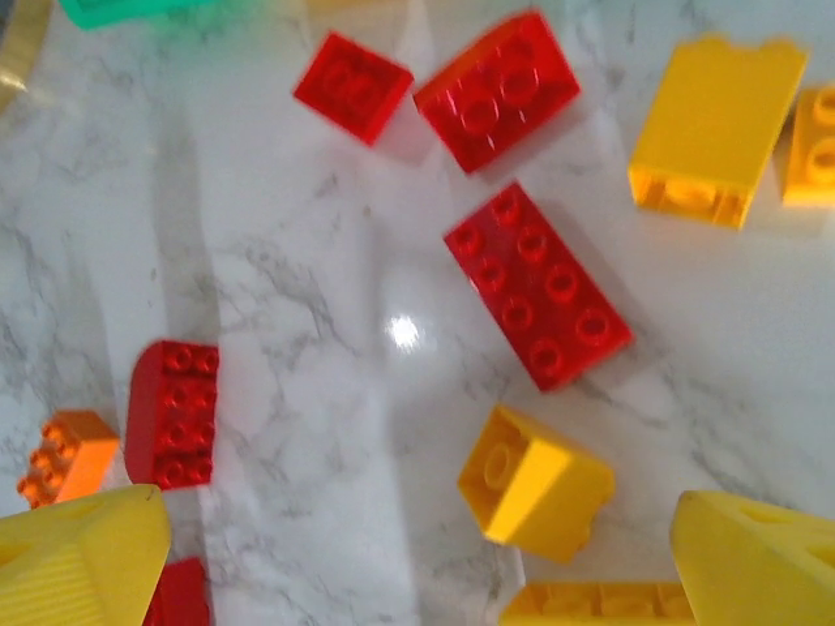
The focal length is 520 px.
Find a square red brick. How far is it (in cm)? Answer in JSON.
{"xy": [171, 411], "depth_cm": 21.6}
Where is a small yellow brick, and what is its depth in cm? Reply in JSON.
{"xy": [535, 489], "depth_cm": 14.2}
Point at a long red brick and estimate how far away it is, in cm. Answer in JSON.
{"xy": [538, 288], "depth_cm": 15.7}
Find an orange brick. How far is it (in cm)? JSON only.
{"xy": [65, 457], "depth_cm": 24.7}
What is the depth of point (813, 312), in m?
0.142
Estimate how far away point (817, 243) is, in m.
0.144
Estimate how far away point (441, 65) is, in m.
0.212
